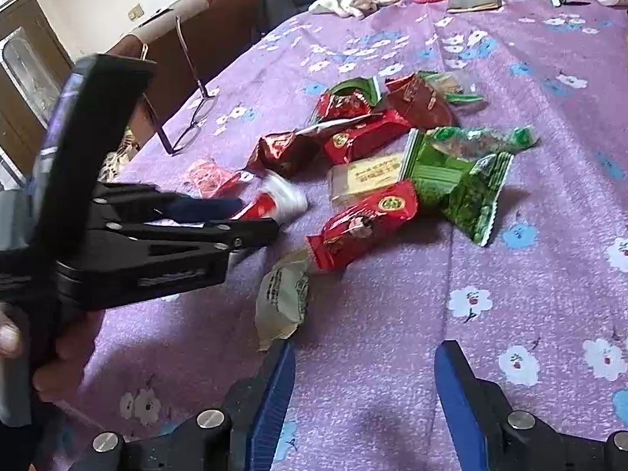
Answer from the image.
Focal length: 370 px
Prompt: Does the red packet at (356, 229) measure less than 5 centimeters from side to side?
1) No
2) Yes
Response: 2

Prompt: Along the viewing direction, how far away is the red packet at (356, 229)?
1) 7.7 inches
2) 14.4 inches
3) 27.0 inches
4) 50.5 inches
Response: 1

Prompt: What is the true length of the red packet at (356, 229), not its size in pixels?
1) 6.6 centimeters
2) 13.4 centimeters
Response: 1

